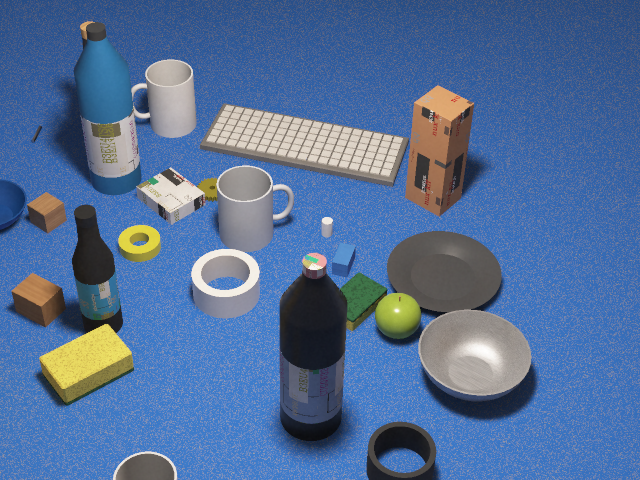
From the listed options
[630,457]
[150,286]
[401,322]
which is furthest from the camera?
[150,286]

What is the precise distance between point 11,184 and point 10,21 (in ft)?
1.854

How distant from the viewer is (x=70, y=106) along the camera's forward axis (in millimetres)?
2128

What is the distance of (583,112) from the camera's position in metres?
2.146

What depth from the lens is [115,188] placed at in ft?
6.355

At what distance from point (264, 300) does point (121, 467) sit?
17.14 inches

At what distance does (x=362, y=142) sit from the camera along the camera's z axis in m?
2.040

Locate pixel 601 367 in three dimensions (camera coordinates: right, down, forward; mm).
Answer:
(421, 191, 1689)

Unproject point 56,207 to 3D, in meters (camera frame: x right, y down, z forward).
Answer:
(-0.435, -0.054, 1.861)

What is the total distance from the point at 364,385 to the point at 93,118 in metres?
0.625

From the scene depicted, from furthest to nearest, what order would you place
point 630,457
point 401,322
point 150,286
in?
point 150,286, point 401,322, point 630,457

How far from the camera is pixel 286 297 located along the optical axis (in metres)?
1.437

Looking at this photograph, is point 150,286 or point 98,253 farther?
point 150,286

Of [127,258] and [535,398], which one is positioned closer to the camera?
[535,398]

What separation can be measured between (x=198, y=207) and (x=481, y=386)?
1.922 ft

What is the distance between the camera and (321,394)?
1512 millimetres

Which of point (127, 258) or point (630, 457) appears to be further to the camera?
point (127, 258)

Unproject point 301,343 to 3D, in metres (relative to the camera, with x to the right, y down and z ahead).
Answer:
(-0.024, 0.132, 1.441)

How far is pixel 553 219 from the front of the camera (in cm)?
192.5

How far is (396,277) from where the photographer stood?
179.6 centimetres

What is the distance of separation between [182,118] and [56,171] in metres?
0.243

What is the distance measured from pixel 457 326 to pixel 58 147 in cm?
81.5

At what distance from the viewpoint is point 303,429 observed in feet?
5.131
